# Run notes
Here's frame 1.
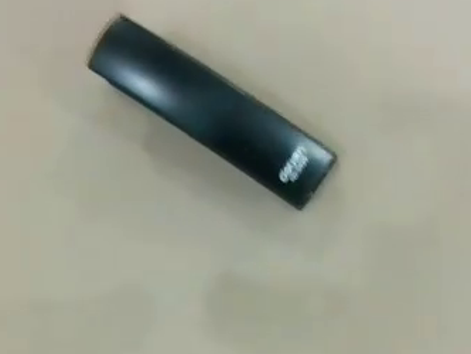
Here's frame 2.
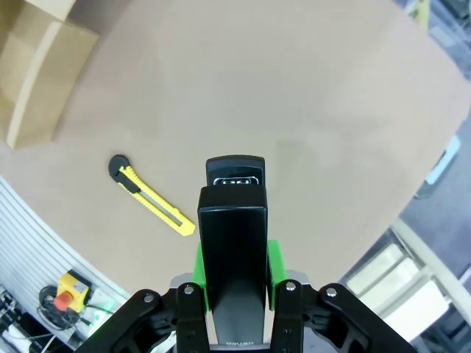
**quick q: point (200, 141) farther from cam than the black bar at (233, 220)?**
Yes.

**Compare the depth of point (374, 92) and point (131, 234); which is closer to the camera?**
From the camera's viewpoint, the closer of point (374, 92) and point (131, 234) is point (374, 92).

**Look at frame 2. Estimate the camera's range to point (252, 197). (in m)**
Along the camera's viewing axis, point (252, 197) is 0.10 m out.

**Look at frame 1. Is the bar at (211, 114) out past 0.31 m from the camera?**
No.

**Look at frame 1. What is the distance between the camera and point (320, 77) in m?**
Judging by eye, point (320, 77) is 0.25 m from the camera.

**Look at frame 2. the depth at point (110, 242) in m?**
Point (110, 242) has a depth from the camera of 0.38 m.

